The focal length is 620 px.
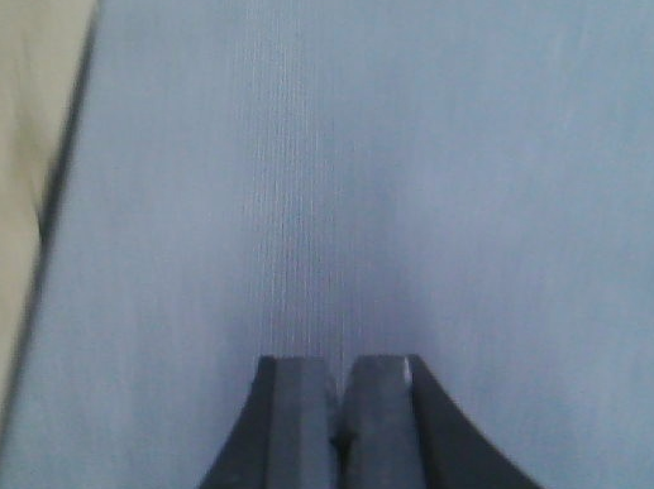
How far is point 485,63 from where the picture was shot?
1.073 ft

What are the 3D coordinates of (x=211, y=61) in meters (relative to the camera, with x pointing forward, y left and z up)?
(0.328, 0.060, 0.096)

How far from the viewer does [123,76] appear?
324 mm

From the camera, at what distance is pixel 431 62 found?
12.89 inches

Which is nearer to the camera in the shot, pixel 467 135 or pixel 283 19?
pixel 467 135

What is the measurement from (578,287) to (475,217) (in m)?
0.055

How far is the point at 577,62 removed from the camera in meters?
0.327

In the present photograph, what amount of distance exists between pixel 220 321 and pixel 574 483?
15.7 cm

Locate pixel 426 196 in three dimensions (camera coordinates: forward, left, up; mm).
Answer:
(298, -48, 23)

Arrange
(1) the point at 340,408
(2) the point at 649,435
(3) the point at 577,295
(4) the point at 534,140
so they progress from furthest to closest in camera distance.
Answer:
1. (4) the point at 534,140
2. (3) the point at 577,295
3. (2) the point at 649,435
4. (1) the point at 340,408

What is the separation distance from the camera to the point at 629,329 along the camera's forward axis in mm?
272

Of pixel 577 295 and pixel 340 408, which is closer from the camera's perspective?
pixel 340 408

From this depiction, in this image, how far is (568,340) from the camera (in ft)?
0.889

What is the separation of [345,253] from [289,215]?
3.3 cm

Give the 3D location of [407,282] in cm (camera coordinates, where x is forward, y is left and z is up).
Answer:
(28.3, -3.7, -1.7)

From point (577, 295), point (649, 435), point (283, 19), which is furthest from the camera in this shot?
point (283, 19)

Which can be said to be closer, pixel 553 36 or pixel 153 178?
pixel 153 178

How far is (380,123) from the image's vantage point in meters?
0.313

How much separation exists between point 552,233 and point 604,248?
0.078ft

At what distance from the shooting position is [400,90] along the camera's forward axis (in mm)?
321

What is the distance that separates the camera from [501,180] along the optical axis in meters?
0.301

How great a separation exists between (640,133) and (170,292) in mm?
240

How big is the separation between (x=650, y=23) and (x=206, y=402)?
0.302 meters
